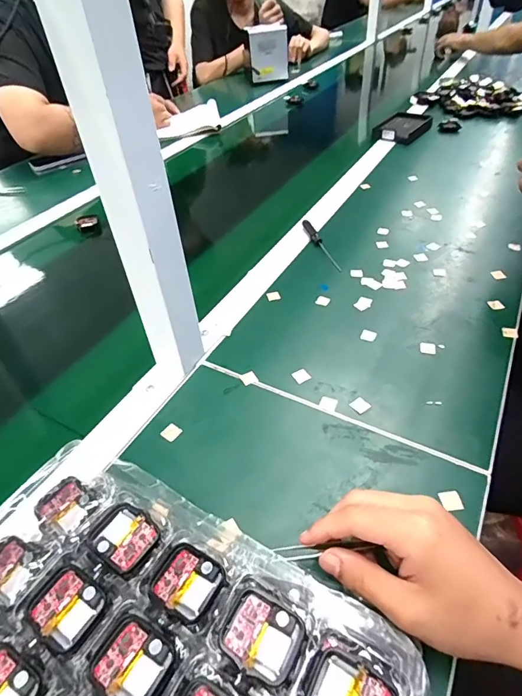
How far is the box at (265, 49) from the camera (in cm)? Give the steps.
Opposite edges: (267, 24), (267, 83)
Actual span across the view ≈ 18.7 cm
Span in the image = 83 - 24 = 59 px
Focal length ≈ 420 px
Distance from the camera = focal length · actual span / span in the image = 420 · 18.7 / 59 = 133.1 cm
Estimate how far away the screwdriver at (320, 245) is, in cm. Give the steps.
Opposite edges: (306, 220), (339, 272)
Actual span across the view ≈ 9.3 cm
Span in the image = √((339 - 306)² + (272 - 220)²) = 62 px
Distance from the camera = focal length · actual span / span in the image = 420 · 9.3 / 62 = 63.0 cm
